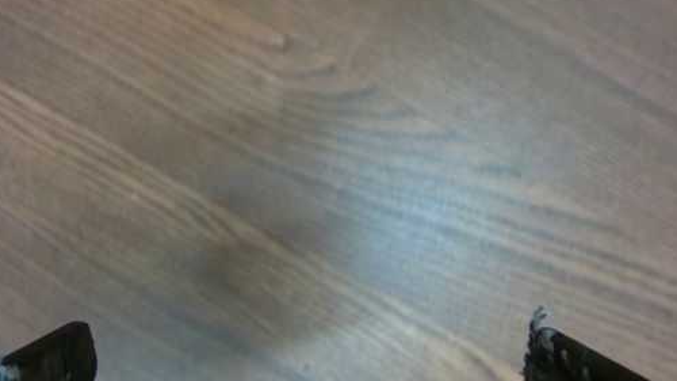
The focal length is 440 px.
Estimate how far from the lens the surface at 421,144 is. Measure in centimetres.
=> It's 30.1 cm away.
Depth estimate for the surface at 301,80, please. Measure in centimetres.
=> 29.7 cm, roughly.
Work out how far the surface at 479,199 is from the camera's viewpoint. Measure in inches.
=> Its depth is about 11.9 in.
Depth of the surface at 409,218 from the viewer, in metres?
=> Close to 0.298 m.
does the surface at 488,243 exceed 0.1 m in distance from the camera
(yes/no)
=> yes
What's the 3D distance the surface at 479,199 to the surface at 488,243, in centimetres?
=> The distance is about 3.0 cm.
